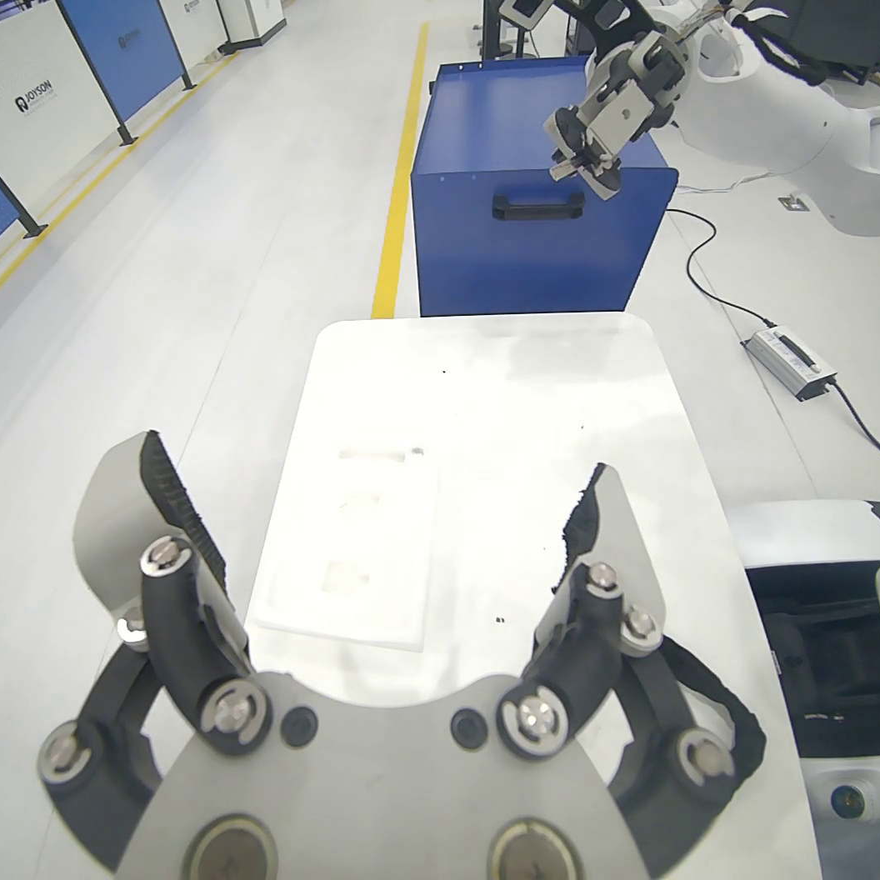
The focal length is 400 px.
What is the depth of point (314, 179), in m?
2.450
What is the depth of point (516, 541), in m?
0.506
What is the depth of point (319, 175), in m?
2.478
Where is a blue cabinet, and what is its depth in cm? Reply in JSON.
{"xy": [527, 250], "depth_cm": 69.8}
